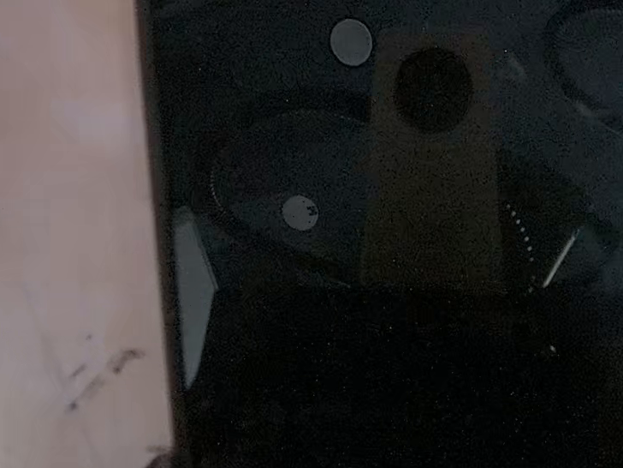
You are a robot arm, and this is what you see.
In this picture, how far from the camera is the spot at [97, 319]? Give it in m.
0.104 m
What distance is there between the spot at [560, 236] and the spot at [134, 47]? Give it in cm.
7.0 cm
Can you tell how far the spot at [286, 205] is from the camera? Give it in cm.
8.9 cm
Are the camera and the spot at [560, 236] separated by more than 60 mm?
yes
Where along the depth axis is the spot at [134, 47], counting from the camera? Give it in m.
0.093 m
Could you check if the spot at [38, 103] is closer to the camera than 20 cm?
yes
